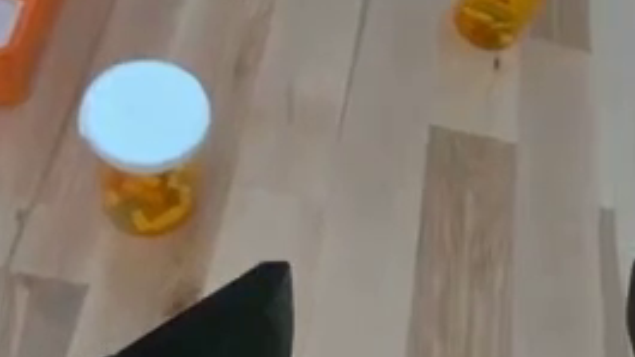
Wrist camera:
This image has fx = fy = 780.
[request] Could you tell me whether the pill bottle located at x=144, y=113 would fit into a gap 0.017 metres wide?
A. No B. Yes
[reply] A.
